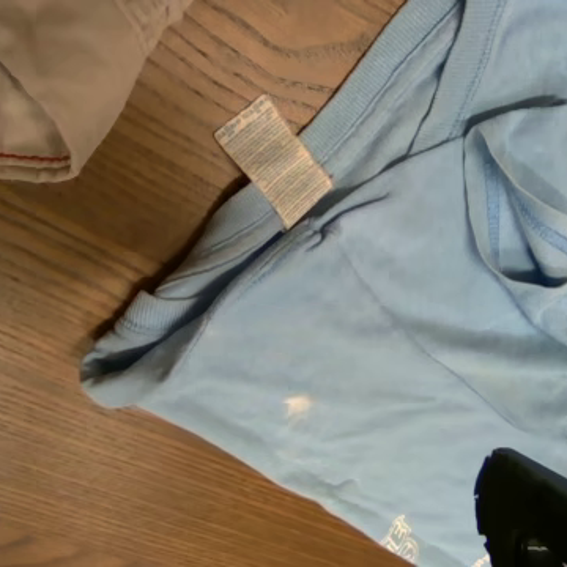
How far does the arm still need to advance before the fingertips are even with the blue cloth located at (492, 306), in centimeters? 15 centimeters.
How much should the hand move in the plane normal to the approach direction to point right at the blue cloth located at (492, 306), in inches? 5 inches right, then 2 inches down.
